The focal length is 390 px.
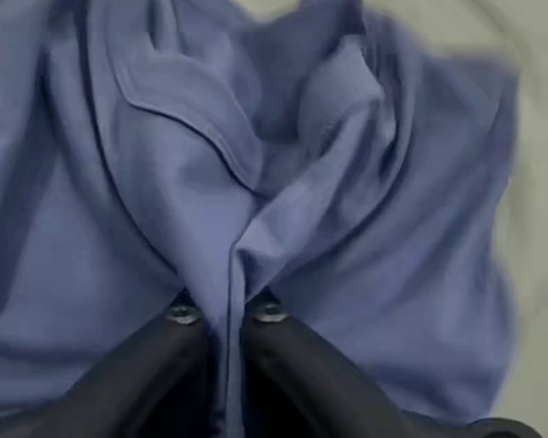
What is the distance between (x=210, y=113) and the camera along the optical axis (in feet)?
0.377

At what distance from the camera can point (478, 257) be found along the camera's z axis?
0.130 metres

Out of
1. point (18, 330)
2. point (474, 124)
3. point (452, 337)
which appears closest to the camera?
point (18, 330)

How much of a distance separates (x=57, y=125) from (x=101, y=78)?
0.021 meters

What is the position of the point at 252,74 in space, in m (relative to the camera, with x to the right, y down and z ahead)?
(-0.007, -0.051, 0.131)

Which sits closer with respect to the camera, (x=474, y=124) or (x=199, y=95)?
(x=199, y=95)

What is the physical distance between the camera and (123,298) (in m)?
0.105

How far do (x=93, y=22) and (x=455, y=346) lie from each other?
0.534 feet

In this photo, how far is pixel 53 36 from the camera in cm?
11.0

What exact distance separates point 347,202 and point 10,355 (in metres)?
0.113

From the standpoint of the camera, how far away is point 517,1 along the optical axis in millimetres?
209

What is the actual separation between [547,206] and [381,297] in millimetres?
98

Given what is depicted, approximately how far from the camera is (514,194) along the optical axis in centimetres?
15.3

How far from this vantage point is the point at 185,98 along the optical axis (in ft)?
0.369

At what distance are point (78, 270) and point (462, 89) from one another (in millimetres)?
154

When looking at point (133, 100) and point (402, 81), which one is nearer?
point (133, 100)

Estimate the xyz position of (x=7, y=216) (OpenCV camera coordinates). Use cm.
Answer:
(-7.9, 0.4, 10.0)

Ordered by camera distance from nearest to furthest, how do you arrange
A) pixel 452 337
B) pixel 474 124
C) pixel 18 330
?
pixel 18 330 → pixel 452 337 → pixel 474 124

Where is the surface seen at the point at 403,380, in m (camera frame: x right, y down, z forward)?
(0.041, 0.053, 0.116)

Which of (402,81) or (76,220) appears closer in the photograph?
(76,220)

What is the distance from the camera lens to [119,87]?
0.357ft

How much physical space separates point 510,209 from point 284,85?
0.111 m

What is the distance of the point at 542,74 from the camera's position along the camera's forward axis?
0.186 meters
